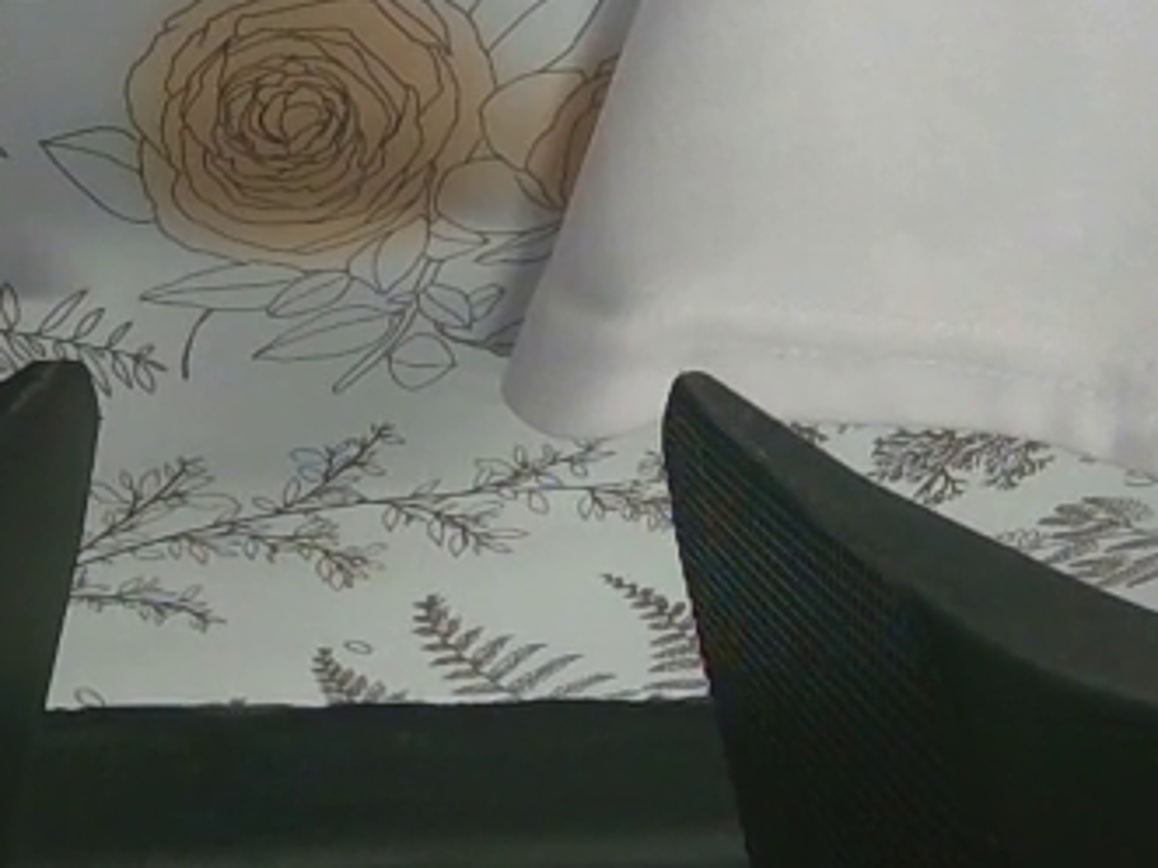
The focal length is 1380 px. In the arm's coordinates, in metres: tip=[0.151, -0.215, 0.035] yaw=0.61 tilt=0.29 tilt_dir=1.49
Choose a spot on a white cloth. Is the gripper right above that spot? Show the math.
White cloth: at (1072, 82)
Spot straight below the gripper: (333, 272)
Error right in the image ≈ 0.090 m
Error up in the image ≈ 0.019 m
Image right, in the arm's axes = (cos(yaw), sin(yaw)) = (cos(0.61), sin(0.61)) = (0.820, 0.573)
Image up, in the arm's axes = (-sin(yaw), cos(yaw)) = (-0.573, 0.820)
Move = error right × image right + error up × image up = 0.090 × (0.820, 0.573) + 0.019 × (-0.573, 0.820) = (0.063, 0.067) m
Goal = tip + move = (0.151, -0.215) + (0.063, 0.067) = (0.214, -0.148) m
Distance to move = √(0.063² + 0.067²) = 0.092 m
Lined up (within 0.02 m)? 0.092 ≥ 0.02, so no
